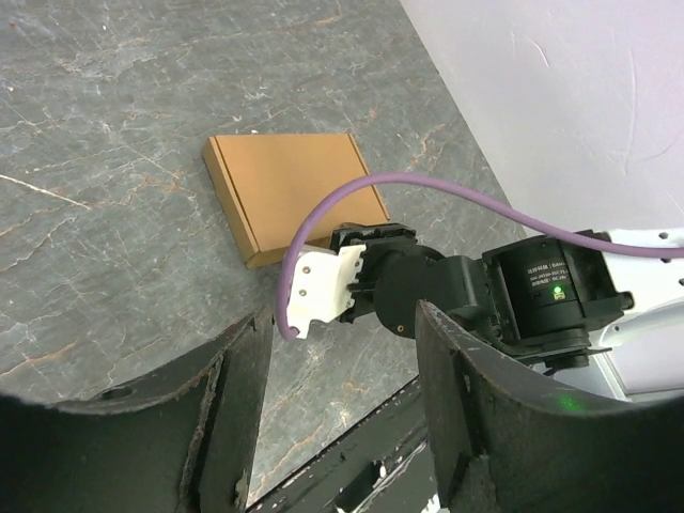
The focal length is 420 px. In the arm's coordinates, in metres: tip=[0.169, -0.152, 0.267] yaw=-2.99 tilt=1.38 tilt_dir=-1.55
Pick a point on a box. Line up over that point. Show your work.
Box: at (271, 179)
Where the gripper would land: (167, 402)
Error right in the image ≈ 0.059 m
Error up in the image ≈ 0.230 m
Image right, in the arm's axes = (cos(yaw), sin(yaw)) = (cos(-2.99), sin(-2.99)) = (-0.989, -0.151)
Image up, in the arm's axes = (-sin(yaw), cos(yaw)) = (0.151, -0.989)
Move = error right × image right + error up × image up = 0.059 × (-0.989, -0.151) + 0.230 × (0.151, -0.989) = (-0.024, -0.236) m
Goal = tip + move = (0.169, -0.152) + (-0.024, -0.236) = (0.145, -0.388) m
Length of the move = √((-0.024)² + (-0.236)²) = 0.237 m
Lined up before the move (within 0.02 m)? 0.237 ≥ 0.02, so no
